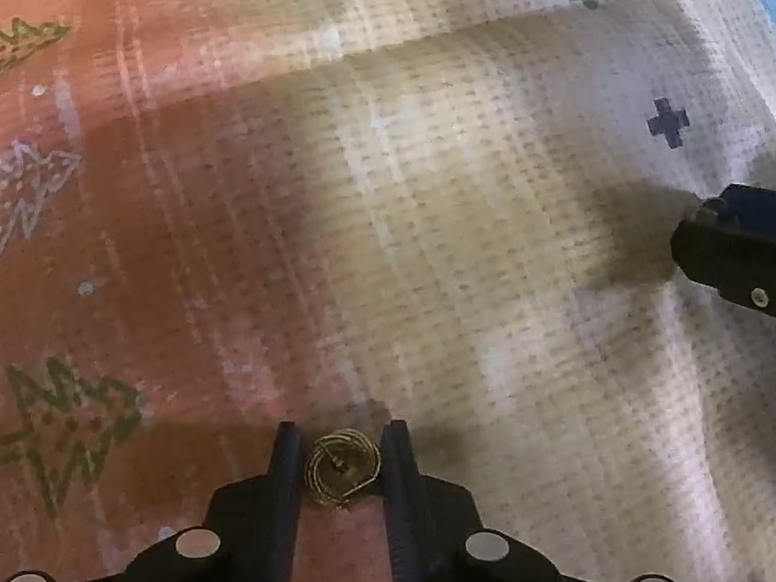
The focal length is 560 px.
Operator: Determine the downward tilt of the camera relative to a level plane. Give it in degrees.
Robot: 72°.
